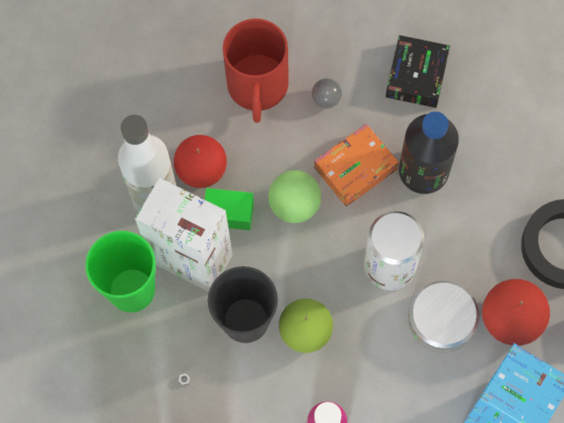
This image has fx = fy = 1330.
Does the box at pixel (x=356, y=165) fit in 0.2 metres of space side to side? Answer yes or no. yes
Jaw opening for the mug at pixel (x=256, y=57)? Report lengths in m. 0.08
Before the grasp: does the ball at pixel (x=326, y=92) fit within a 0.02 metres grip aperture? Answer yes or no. no
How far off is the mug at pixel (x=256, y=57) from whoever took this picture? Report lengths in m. 1.77
